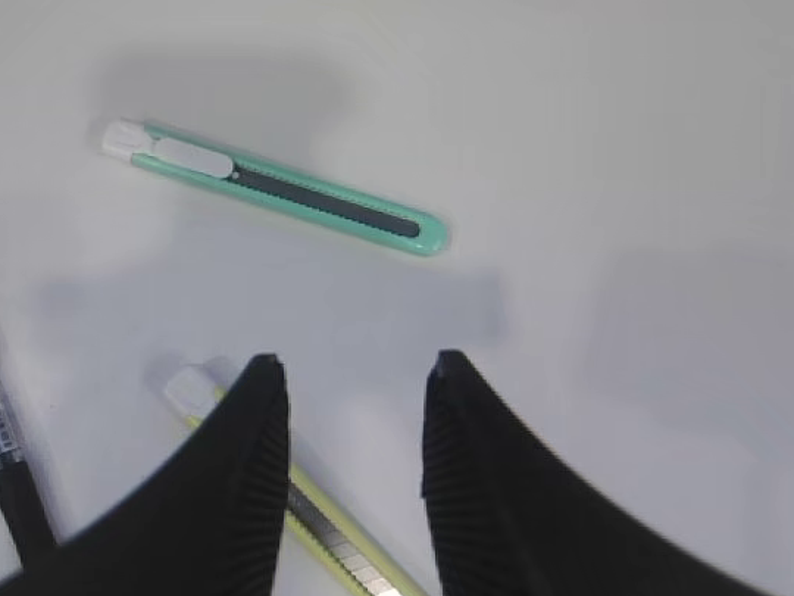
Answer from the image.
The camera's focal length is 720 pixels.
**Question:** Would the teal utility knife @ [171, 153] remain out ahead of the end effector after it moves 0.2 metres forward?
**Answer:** no

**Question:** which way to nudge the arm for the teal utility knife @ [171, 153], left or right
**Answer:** left

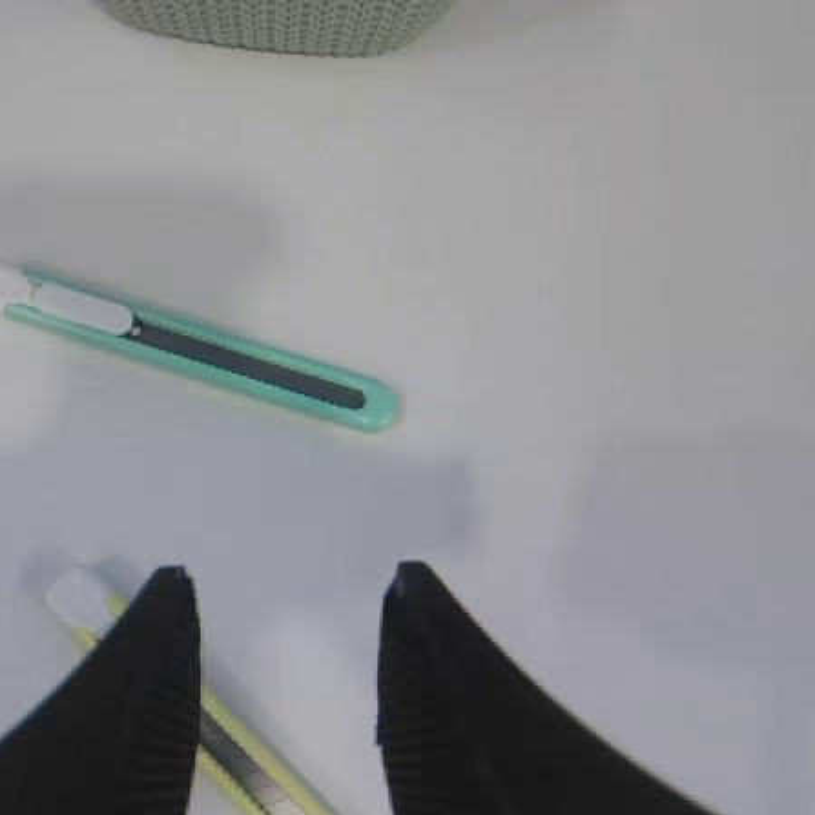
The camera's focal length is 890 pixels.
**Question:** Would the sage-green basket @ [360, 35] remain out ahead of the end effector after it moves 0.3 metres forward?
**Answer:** no

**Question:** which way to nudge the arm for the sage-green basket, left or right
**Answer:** right

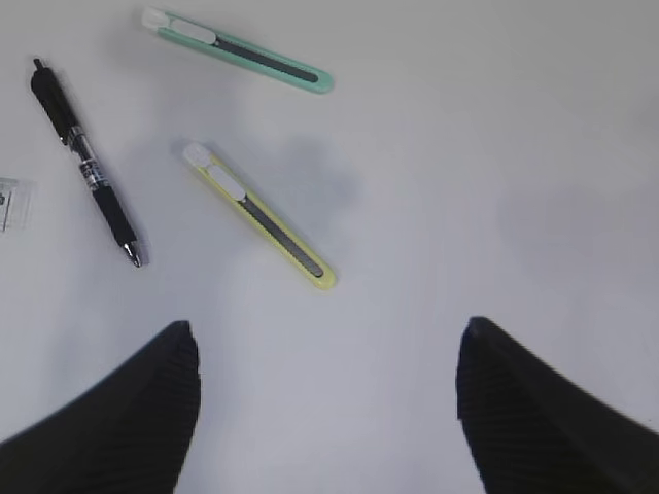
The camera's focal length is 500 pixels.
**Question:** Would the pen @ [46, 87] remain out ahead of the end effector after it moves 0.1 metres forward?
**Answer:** yes

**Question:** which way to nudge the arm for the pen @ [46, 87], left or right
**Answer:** left

